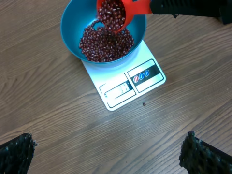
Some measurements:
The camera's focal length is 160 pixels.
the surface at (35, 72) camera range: 39.8 centimetres.
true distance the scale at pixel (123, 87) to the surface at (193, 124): 17.7 centimetres.
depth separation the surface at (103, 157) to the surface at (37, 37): 7.0 centimetres.
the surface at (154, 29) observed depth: 40.7 centimetres.
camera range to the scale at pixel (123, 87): 36.1 centimetres.
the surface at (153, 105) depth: 36.8 centimetres.
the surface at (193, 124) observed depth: 35.6 centimetres.
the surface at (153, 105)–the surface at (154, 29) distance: 19.7 centimetres.
